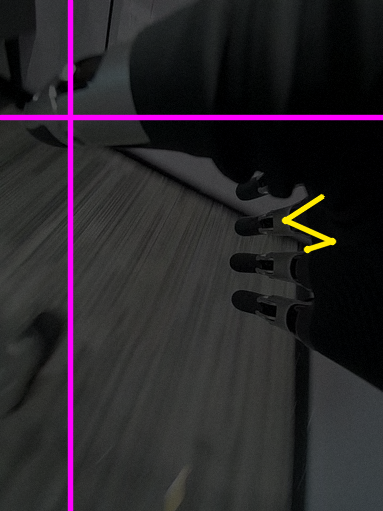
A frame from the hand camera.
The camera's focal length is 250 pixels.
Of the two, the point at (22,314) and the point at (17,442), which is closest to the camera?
point at (17,442)
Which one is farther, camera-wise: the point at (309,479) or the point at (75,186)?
point at (75,186)
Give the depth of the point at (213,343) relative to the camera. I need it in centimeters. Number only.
67.0
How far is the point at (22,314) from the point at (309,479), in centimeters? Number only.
70.4
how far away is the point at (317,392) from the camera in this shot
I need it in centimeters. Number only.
61.7
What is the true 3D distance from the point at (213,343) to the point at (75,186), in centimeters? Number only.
61.6
